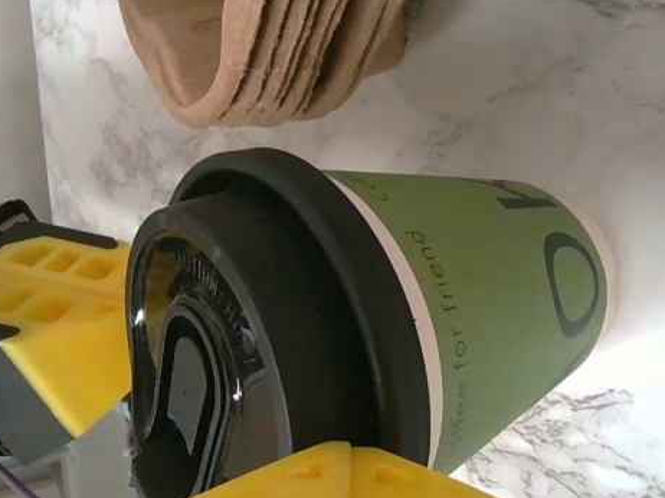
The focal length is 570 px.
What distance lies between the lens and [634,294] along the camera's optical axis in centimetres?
16.2

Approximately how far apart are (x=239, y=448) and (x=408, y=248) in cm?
4.9

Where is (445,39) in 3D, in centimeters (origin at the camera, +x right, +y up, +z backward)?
(4.0, 7.5, -20.2)

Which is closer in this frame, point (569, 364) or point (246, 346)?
point (246, 346)

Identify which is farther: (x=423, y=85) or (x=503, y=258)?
(x=423, y=85)

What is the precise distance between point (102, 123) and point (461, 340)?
463 mm

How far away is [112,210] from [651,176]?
1.480ft

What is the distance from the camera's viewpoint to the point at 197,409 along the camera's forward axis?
117mm

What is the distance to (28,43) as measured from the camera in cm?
67.2

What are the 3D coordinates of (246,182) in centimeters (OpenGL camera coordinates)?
(-1.7, 1.3, -11.2)

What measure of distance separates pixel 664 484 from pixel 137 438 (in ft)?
0.489

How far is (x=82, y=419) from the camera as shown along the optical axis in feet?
0.504

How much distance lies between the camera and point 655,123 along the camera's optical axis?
5.96 inches

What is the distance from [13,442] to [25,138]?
2.052 ft

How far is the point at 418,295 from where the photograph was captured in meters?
0.100

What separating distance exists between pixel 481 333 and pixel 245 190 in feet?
0.175

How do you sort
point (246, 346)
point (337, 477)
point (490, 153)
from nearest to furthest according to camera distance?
point (337, 477) → point (246, 346) → point (490, 153)

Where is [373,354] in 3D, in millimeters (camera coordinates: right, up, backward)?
(7, -17, -91)

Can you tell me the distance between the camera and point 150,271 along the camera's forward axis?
0.126m

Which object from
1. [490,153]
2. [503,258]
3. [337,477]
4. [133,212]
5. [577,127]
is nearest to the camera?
[337,477]

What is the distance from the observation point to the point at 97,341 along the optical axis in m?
0.150

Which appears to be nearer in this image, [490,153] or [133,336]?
[133,336]

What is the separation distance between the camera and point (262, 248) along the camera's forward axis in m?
0.097
